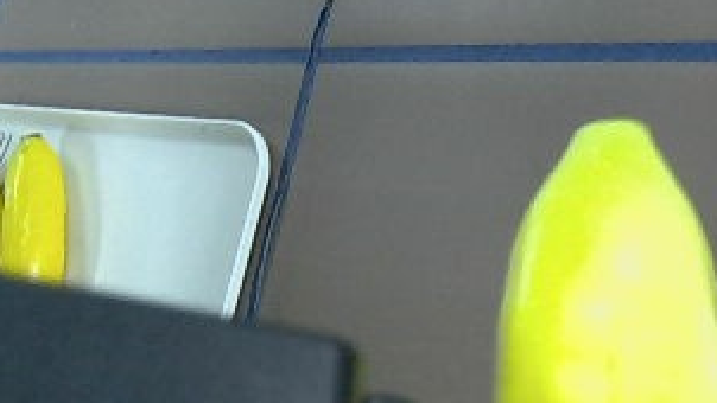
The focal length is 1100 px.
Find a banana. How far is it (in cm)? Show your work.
Location: (32, 247)
Edge pixels: (3, 208), (65, 208)
Span in the image = 65 - 3 = 62 px
True span ~ 4.2 cm
Distance = focal length * true span / span in the image = 1100 * 4.2 / 62 = 74.5 cm
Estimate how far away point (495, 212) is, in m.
0.559
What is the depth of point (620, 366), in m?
0.144
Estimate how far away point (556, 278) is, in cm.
14.9
